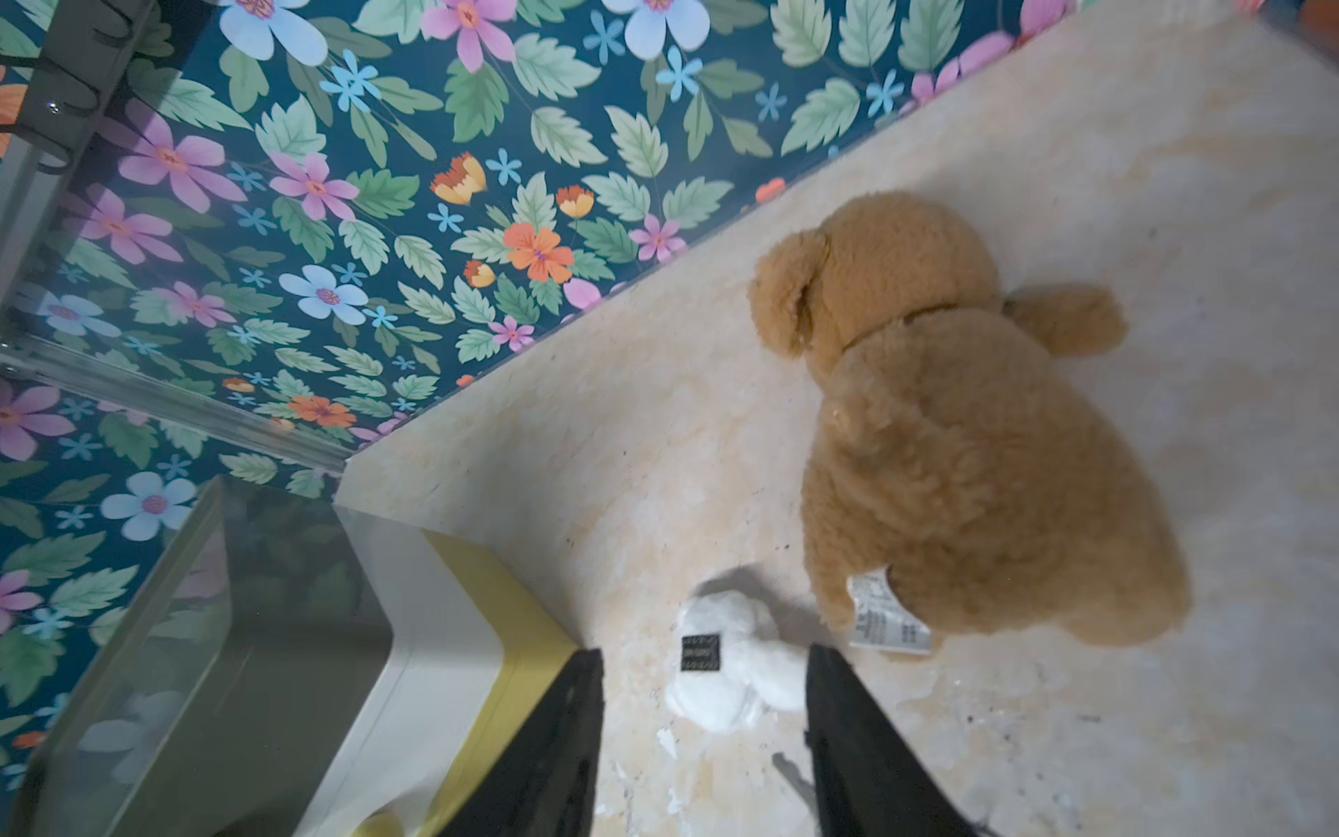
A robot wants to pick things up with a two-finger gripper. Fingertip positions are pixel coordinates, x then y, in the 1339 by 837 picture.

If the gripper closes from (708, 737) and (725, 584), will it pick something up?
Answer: Yes

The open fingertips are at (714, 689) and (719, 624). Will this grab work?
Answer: No

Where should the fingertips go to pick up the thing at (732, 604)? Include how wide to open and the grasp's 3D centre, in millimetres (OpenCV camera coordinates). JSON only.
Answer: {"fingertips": [[734, 754], [747, 578]], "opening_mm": 90, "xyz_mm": [31, 143, 285]}

